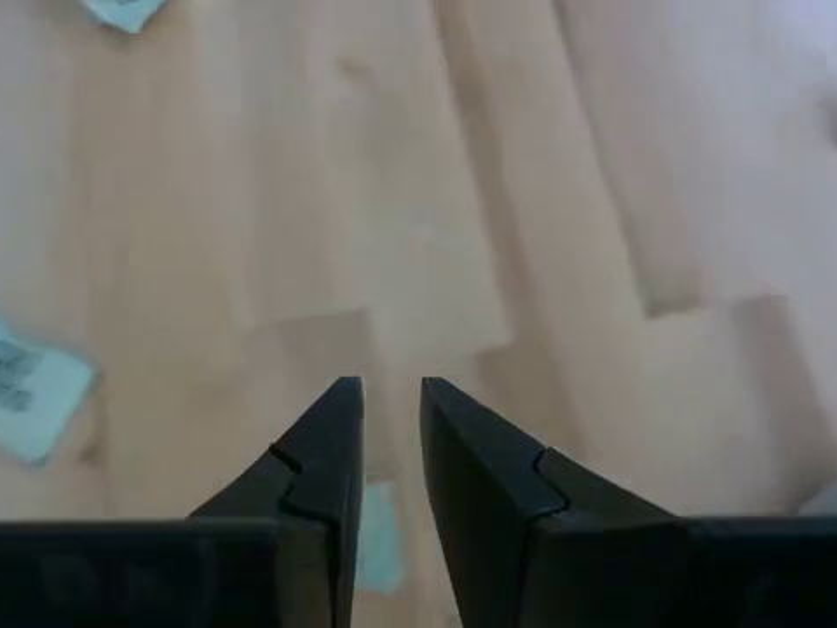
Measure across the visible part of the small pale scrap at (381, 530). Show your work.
Real size: about 3.1 cm
Opposite edges: (381, 482), (381, 592)
Apparent size = 592 - 482 = 110 px
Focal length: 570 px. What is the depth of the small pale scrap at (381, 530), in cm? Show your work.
Distance from the camera = focal length * real size / apparent size = 570 * 3.1 / 110 = 16.1 cm
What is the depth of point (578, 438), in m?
0.171
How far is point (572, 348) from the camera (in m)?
0.177
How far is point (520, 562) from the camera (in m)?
0.066
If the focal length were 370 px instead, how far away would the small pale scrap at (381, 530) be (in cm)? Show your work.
Distance from the camera = focal length * real size / apparent size = 370 * 3.1 / 110 = 10.4 cm
